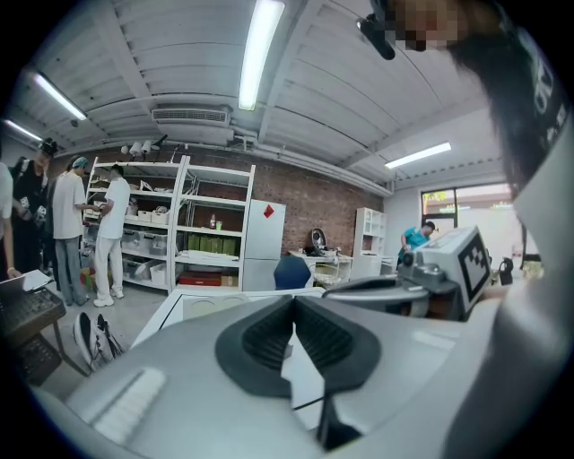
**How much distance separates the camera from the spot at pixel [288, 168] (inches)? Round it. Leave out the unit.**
104

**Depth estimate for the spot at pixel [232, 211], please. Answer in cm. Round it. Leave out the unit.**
227

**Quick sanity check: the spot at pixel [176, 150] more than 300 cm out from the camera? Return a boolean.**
False

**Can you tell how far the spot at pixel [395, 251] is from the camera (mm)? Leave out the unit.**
3118

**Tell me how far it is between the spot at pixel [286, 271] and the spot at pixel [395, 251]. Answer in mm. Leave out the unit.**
3371

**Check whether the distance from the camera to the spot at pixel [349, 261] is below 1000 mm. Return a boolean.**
False

